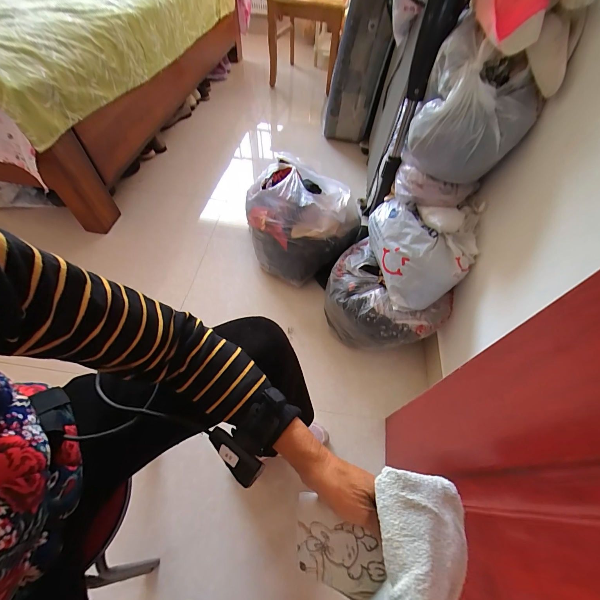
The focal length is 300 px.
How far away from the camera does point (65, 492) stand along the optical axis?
0.334 metres

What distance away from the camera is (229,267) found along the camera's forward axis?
1066 millimetres

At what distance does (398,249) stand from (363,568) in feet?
2.057

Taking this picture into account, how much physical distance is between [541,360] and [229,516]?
706 millimetres

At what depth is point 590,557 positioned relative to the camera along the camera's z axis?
0.240m

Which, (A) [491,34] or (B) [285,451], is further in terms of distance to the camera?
(A) [491,34]

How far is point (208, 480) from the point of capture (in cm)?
73.5

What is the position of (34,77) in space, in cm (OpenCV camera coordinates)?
(-66.8, -56.1, 74.9)

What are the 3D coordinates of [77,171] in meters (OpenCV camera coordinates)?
(-0.682, -0.395, 0.916)

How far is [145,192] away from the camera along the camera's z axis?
1254mm

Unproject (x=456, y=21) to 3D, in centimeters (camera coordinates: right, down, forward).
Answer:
(31.0, -55.2, 59.0)

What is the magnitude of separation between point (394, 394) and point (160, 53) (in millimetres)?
1459

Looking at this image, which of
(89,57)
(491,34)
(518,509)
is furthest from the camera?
(89,57)

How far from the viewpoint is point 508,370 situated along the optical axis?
1.200ft

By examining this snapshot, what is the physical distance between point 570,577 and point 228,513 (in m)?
0.641

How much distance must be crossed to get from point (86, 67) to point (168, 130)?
0.581m

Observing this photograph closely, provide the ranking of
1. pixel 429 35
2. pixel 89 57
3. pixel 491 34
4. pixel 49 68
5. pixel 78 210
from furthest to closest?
pixel 78 210
pixel 89 57
pixel 49 68
pixel 429 35
pixel 491 34

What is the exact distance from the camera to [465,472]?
16.47 inches

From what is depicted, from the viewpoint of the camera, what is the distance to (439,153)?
0.629m

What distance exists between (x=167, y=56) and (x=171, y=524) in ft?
5.031

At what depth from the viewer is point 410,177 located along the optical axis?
0.746 m

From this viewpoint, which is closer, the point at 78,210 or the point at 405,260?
the point at 405,260

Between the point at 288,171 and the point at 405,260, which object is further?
the point at 288,171
